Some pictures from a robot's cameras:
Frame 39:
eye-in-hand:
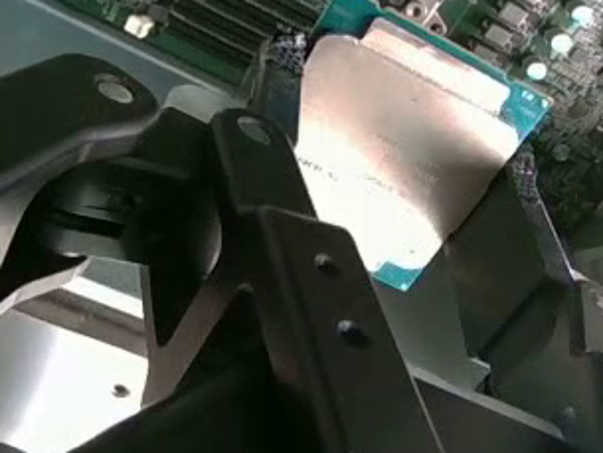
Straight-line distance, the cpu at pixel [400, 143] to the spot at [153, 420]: 91 millimetres.
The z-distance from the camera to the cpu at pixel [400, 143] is 148 millimetres.
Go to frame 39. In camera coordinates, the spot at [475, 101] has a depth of 146 millimetres.
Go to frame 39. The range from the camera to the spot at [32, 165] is 88 millimetres.
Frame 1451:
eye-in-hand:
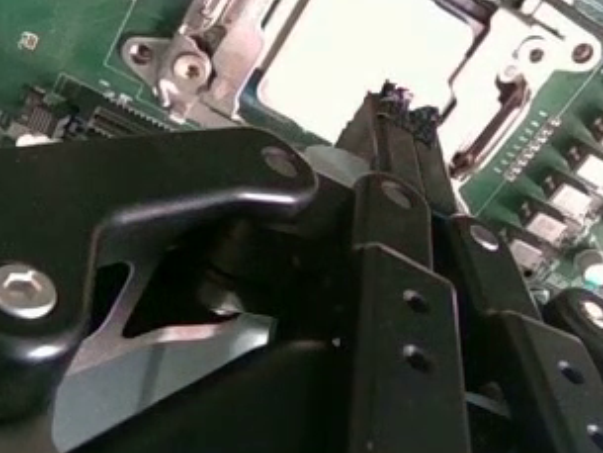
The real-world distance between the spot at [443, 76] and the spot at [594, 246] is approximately 75 millimetres.
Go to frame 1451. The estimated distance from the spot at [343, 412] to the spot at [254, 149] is 50 millimetres.
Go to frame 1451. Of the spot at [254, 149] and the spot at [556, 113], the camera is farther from the spot at [556, 113].
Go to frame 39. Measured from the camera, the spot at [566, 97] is 330 millimetres away.
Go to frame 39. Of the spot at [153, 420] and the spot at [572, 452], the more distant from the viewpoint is the spot at [572, 452].
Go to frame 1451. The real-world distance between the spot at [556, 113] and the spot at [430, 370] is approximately 135 millimetres.
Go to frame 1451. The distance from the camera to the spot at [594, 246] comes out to 223 millimetres.
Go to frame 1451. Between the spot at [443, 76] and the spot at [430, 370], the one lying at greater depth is the spot at [443, 76].
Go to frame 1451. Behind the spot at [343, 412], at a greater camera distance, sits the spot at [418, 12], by 100 millimetres.
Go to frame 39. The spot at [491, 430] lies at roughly 88 millimetres from the camera.
